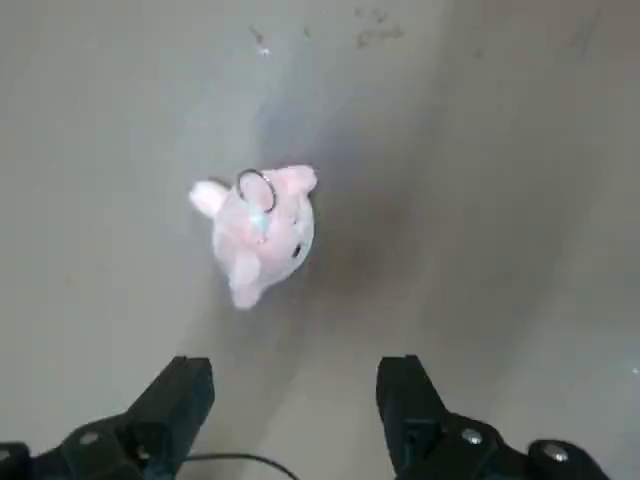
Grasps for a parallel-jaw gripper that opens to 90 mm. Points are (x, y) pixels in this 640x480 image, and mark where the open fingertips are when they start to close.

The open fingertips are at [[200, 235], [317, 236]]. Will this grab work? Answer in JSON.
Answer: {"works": true}

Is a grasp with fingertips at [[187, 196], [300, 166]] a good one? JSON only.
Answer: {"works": false, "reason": "slips"}

